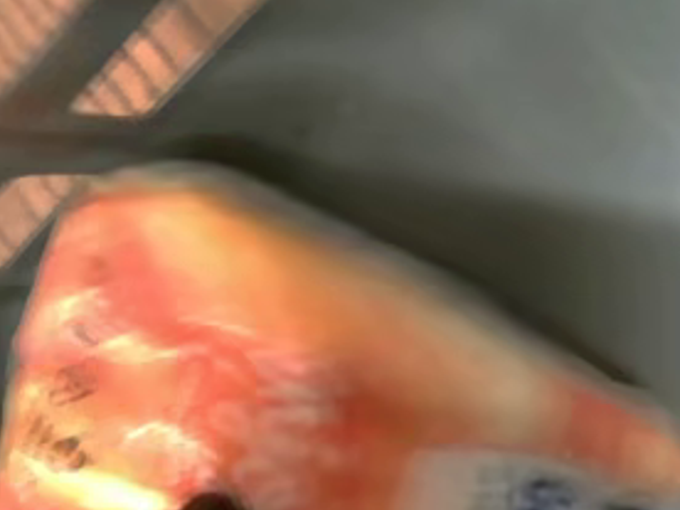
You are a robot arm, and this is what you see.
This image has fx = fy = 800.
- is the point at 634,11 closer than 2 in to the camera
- no
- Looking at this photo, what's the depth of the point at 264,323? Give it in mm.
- Estimated at 91 mm.
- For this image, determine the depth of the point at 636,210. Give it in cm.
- Roughly 9.9 cm from the viewpoint.
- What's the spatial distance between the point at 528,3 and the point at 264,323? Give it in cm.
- Somewhere around 5.1 cm.
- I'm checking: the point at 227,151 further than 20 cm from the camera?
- no
